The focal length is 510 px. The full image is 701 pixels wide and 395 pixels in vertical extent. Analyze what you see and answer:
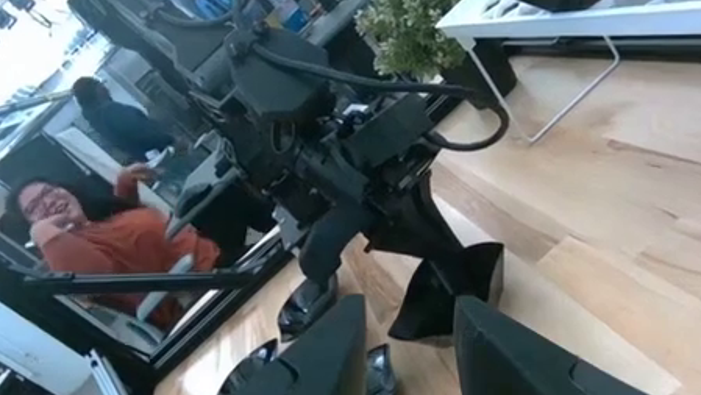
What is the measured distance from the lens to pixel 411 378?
0.391 meters

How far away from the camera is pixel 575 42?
58.2 centimetres

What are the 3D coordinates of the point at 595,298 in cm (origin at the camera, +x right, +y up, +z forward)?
(16.3, -6.7, 32.7)

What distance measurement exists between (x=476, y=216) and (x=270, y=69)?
253mm

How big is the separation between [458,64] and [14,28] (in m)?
4.124

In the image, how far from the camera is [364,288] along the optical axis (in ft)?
1.776

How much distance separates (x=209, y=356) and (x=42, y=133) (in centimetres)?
365.7

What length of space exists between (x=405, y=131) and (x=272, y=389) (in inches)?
12.16

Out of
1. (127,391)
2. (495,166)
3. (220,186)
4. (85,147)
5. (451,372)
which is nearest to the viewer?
(451,372)

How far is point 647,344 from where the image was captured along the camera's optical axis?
0.280 metres

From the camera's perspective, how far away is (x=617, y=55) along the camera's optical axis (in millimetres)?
518

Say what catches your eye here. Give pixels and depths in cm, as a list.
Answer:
- table (644, 242): 33.2 cm

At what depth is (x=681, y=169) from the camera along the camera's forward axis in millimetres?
357

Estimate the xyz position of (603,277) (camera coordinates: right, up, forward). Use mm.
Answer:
(172, -54, 335)

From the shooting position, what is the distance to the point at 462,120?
683 mm

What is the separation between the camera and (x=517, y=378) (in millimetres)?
71

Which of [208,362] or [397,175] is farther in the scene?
[208,362]

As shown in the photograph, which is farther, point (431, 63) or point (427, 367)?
point (431, 63)
